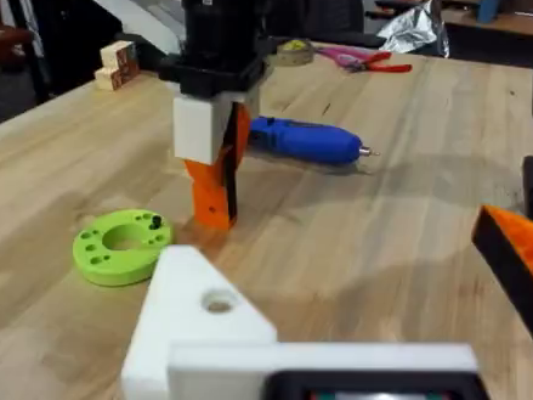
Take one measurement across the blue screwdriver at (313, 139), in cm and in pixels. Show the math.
Real span ≈ 4.4 cm
Opposite edges: (310, 161), (316, 124)
Span in pixels = √((316 - 310)² + (161 - 124)²) = 37 px
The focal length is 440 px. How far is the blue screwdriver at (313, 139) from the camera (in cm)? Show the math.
Distance from the camera = focal length · real span / span in pixels = 440 · 4.4 / 37 = 52.3 cm
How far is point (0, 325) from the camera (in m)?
0.345
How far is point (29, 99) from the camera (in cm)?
281.0
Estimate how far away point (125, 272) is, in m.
0.372
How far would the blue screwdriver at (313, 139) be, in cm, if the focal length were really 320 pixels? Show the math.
Distance from the camera = focal length · real span / span in pixels = 320 · 4.4 / 37 = 38.1 cm
